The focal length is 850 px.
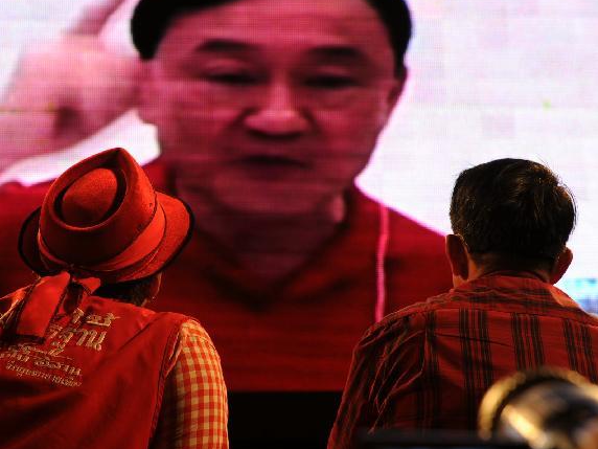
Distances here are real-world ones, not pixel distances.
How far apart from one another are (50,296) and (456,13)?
4.99 ft

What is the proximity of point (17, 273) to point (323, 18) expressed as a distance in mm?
998

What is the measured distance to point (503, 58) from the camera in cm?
219

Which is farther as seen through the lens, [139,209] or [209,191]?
[209,191]

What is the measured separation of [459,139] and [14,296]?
1343mm

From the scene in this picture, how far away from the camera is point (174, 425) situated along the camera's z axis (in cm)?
103

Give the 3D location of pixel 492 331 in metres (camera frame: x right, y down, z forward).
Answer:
(0.25, 0.14, 1.12)

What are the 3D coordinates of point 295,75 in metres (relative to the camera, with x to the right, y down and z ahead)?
(-0.01, -0.37, 2.13)

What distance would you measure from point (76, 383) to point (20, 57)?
1358 millimetres

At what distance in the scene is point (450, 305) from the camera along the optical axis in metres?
1.15

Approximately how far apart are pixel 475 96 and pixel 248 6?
0.62 meters

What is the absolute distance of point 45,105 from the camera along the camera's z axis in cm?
208

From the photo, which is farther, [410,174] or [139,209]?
[410,174]

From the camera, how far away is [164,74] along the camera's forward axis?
2.13m

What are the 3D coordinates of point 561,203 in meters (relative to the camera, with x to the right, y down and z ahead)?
(0.37, -0.03, 1.21)

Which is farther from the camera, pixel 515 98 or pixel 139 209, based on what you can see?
pixel 515 98

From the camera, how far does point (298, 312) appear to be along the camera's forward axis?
80.2 inches

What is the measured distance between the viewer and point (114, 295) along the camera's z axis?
45.4 inches

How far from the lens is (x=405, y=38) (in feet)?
7.20

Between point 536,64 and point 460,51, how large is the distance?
20 cm

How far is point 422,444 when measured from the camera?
0.42 meters
